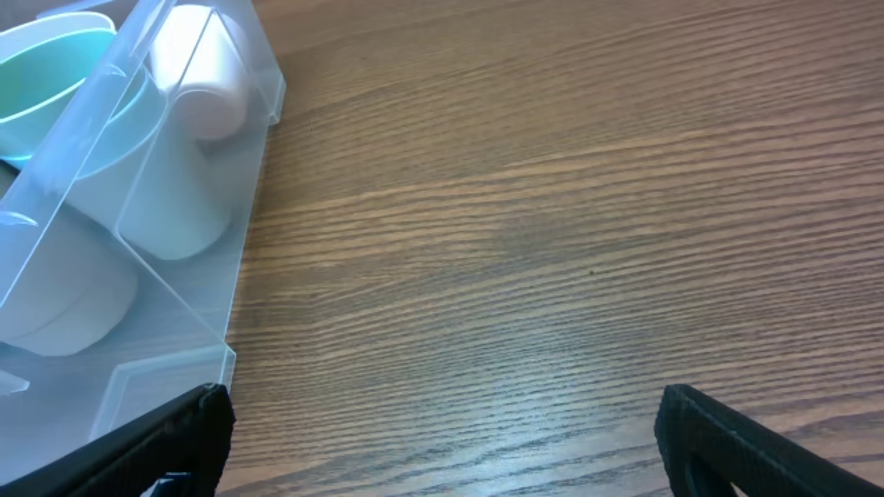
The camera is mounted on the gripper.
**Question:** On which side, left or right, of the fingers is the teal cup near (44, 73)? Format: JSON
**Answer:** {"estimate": "left"}

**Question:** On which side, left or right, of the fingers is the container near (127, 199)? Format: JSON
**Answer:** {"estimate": "left"}

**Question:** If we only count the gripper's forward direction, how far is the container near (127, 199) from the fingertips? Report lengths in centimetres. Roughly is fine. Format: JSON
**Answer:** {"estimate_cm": 11}

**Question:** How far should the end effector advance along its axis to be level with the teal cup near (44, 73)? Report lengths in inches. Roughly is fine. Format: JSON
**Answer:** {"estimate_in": 12}

